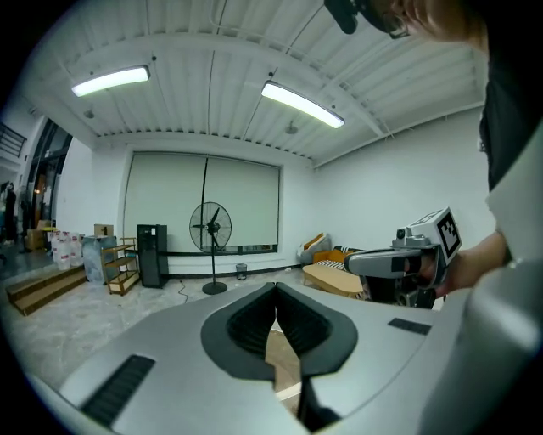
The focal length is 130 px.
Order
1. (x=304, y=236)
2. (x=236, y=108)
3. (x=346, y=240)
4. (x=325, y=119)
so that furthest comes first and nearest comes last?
(x=304, y=236), (x=346, y=240), (x=236, y=108), (x=325, y=119)

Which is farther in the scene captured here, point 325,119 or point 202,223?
point 202,223

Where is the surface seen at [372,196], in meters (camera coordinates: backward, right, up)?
(-2.095, 1.904, 0.417)

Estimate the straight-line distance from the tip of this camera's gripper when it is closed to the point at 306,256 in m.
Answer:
2.759

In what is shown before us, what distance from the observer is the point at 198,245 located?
1933 mm

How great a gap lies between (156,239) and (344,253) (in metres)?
3.480

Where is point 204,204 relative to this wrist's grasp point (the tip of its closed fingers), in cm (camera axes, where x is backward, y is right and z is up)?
(-181.5, -113.4, 28.1)

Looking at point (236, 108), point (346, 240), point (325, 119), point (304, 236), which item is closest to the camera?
point (325, 119)

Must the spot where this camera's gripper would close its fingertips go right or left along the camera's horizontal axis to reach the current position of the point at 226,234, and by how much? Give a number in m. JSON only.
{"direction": "left", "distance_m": 0.725}

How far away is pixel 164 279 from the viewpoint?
174.7 centimetres

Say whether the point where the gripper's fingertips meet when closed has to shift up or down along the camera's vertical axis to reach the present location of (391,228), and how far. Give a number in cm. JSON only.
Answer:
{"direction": "down", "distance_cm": 11.5}

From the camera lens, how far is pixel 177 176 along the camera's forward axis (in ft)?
7.506

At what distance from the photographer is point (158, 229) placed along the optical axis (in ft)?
5.463

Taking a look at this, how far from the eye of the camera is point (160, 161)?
2113 mm

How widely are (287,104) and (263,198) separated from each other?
6.551 ft

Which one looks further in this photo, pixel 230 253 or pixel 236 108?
pixel 230 253

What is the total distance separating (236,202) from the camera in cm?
279.6

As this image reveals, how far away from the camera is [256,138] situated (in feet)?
8.204

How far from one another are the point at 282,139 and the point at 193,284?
342.3 centimetres

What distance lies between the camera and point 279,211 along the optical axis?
318.7cm

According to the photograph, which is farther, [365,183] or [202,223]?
[365,183]

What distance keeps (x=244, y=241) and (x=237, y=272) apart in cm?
68.8

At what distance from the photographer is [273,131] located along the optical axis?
2271 millimetres

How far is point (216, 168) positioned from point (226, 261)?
6.685 ft

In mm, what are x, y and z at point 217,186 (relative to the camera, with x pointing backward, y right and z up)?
(-2641, -1228, 699)

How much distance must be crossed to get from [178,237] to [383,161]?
14.103 feet

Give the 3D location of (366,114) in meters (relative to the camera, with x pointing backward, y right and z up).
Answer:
(-1.354, 1.382, 1.559)
